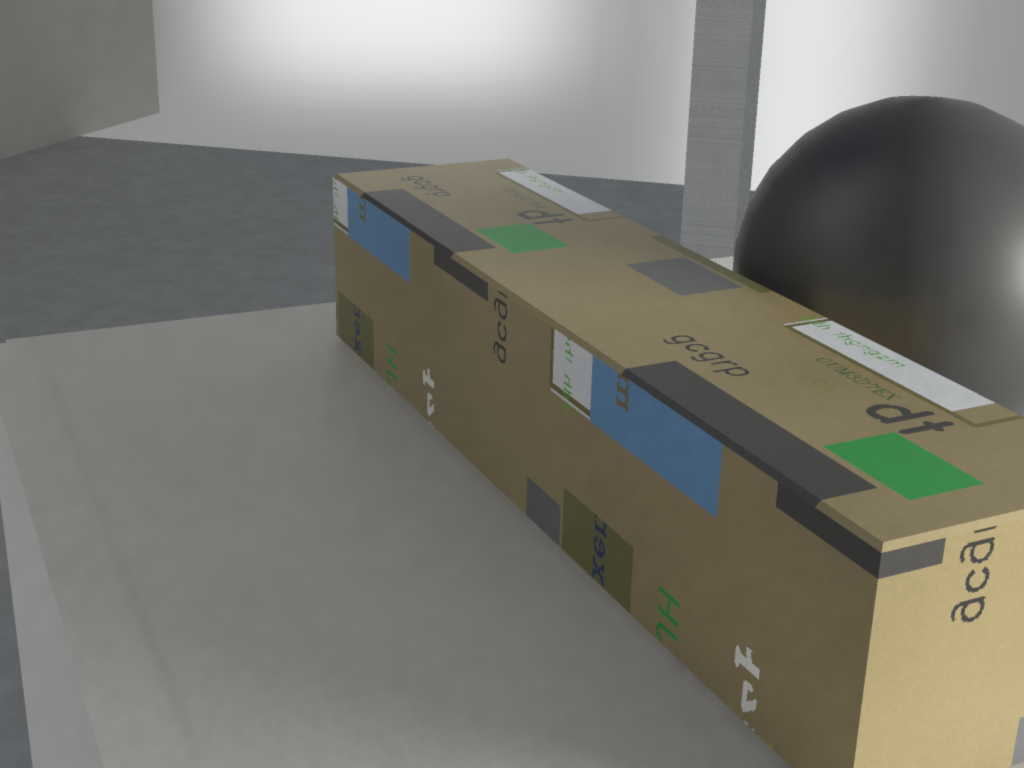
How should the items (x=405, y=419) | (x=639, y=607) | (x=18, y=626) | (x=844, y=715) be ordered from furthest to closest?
1. (x=18, y=626)
2. (x=405, y=419)
3. (x=639, y=607)
4. (x=844, y=715)

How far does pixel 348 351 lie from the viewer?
32.7 cm

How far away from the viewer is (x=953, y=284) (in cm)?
24.3

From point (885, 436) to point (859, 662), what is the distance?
35 millimetres

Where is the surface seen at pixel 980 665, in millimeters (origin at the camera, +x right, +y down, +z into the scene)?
(57, 34, 179)

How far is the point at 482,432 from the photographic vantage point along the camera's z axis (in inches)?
10.42

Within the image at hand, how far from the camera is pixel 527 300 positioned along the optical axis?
242 millimetres

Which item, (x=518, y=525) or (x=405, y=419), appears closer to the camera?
(x=518, y=525)

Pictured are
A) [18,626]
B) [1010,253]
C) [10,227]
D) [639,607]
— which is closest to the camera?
[639,607]

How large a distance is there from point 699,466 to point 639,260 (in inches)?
2.94

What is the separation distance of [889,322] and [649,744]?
9.1 cm

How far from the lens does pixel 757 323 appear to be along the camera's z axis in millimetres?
234

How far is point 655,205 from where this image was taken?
473.5 cm

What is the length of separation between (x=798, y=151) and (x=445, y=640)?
11.3 cm

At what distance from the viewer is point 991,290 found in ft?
0.798

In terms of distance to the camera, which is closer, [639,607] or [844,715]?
[844,715]

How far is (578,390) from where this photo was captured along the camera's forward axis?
227mm

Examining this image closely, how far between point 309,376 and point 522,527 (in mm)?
81

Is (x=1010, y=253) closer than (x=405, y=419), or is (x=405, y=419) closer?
(x=1010, y=253)

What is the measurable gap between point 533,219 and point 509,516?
66mm

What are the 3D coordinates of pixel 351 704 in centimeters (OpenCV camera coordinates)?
(-2.2, 4.4, 20.0)

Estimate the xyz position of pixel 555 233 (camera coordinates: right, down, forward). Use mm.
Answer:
(8, -29, 280)

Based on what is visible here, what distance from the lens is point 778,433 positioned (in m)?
0.193
